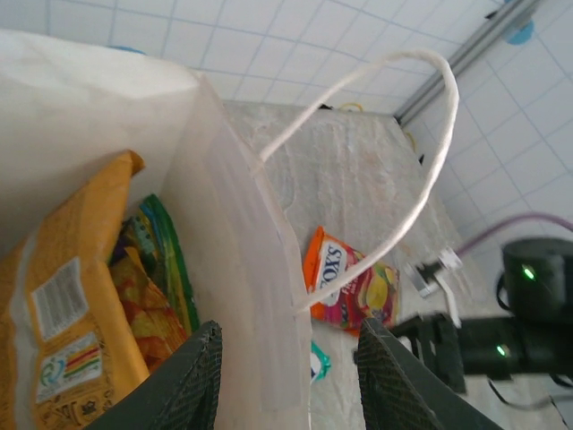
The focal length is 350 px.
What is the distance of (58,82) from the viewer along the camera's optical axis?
0.171m

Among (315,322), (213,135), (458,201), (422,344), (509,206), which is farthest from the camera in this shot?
(458,201)

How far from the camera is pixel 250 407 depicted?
18.8 centimetres

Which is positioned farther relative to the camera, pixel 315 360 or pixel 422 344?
pixel 315 360

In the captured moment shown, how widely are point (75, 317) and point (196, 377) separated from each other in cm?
14.4

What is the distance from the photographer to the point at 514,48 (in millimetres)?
656

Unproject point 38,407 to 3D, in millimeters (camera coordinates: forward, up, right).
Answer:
(173, -95, -123)

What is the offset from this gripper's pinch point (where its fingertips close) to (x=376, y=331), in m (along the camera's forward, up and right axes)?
(-0.014, 0.006, 0.020)

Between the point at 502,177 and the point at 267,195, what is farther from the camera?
the point at 502,177

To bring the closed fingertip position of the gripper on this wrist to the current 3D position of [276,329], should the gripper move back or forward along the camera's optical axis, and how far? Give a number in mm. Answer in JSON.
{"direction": "forward", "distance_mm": 75}

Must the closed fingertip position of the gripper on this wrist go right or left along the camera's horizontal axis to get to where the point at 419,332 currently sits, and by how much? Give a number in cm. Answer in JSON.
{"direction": "right", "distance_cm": 12.7}

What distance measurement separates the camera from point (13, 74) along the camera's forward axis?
0.161 metres

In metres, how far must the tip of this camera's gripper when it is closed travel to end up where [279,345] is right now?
0.077

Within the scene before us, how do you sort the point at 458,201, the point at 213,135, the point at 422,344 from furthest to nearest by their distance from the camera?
the point at 458,201 → the point at 422,344 → the point at 213,135

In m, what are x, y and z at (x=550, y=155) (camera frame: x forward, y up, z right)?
(0.629, 0.111, 0.480)

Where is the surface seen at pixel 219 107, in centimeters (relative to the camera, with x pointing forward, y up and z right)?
(19.2, 6.0, -3.6)

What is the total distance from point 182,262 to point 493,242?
0.682m

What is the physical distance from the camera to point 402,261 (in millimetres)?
594

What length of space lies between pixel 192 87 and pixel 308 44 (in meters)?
0.431

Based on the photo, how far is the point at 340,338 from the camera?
0.467 metres

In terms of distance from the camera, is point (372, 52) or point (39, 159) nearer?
point (39, 159)

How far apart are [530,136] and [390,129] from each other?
264 millimetres

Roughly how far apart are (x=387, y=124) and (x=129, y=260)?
665 mm

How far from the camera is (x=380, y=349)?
7.4cm

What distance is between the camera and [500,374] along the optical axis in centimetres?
32.3

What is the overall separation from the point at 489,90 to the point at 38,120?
2.544ft

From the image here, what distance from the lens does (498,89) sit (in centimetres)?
68.7
